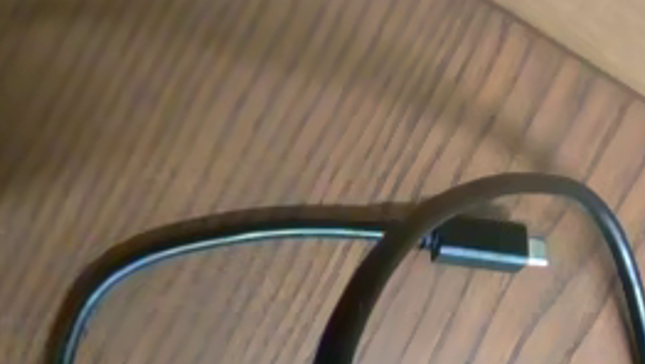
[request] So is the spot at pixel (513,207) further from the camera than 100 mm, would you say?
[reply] Yes.
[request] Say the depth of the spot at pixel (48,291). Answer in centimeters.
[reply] 16.6
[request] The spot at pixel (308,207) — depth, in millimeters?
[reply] 180
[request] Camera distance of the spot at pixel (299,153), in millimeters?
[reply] 180
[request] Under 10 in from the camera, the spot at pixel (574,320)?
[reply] Yes.
